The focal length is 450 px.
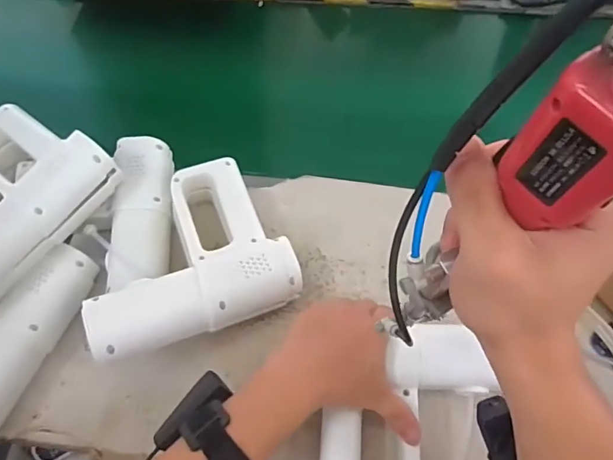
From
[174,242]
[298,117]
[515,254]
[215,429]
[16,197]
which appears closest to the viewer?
[515,254]

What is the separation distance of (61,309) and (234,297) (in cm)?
20.0

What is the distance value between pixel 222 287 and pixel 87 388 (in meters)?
0.189

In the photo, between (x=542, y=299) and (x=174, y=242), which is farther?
(x=174, y=242)

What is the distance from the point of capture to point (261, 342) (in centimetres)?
49.0

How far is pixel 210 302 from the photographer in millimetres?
429

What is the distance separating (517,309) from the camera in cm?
20.2

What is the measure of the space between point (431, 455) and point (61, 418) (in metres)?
0.372

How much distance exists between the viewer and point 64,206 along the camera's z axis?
0.455 meters

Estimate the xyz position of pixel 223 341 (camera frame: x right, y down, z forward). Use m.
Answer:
(-0.090, 0.120, 0.483)

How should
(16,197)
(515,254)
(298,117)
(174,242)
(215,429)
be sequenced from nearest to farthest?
(515,254)
(215,429)
(16,197)
(174,242)
(298,117)

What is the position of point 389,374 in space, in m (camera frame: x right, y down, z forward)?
(0.075, 0.131, 0.411)

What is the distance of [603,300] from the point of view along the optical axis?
489 millimetres

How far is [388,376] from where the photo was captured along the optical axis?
408 mm

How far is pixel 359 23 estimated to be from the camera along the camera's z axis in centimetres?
92.6

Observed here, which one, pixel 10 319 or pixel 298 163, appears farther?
pixel 298 163

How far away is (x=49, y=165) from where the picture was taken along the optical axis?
454mm

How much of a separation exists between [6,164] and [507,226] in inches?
22.85

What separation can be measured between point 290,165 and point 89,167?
67.8cm

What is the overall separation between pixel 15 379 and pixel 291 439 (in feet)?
0.934

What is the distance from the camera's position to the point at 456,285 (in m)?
0.213

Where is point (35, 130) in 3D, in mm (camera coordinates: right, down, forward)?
(-306, -112, 498)

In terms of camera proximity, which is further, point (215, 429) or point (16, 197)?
point (16, 197)
